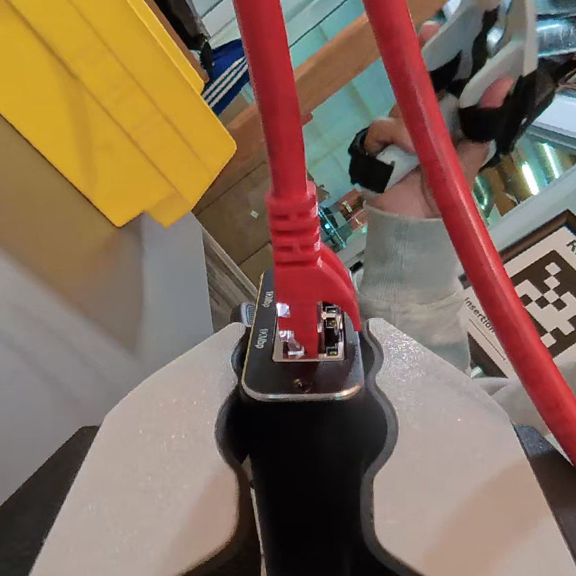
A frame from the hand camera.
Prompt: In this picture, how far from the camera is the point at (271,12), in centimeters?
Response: 8.6 centimeters

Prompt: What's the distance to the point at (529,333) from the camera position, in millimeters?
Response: 84 millimeters

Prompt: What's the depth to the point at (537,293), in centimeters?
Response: 88.7 centimeters

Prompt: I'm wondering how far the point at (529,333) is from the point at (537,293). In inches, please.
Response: 34.9 inches

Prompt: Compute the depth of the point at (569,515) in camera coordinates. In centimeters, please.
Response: 7.0 centimeters

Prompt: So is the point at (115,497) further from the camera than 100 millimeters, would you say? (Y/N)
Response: N

